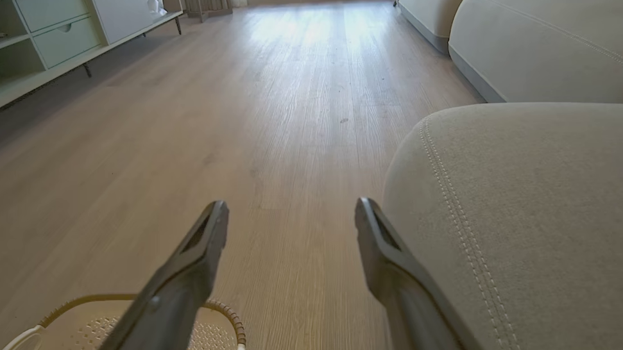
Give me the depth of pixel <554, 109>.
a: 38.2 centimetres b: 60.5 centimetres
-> a: 38.2 centimetres
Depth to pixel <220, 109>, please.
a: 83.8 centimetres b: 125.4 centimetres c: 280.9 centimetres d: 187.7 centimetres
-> b: 125.4 centimetres
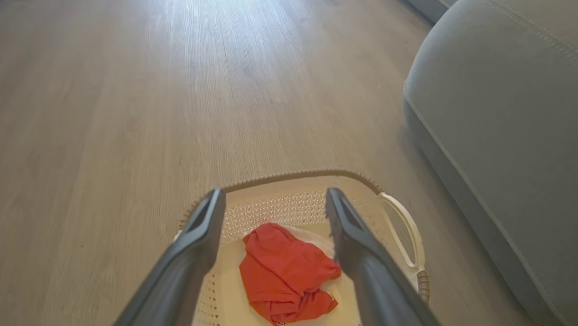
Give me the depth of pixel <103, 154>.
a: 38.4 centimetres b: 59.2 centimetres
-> b: 59.2 centimetres
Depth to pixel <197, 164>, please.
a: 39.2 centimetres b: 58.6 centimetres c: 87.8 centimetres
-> b: 58.6 centimetres
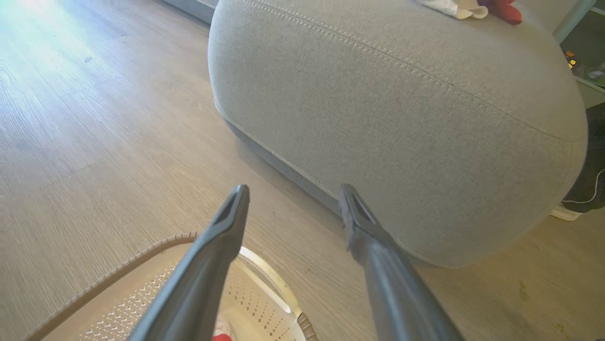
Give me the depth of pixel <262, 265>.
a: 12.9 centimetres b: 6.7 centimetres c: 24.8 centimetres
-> c: 24.8 centimetres
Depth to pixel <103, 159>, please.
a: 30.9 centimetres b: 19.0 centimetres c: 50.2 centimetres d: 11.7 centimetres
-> c: 50.2 centimetres
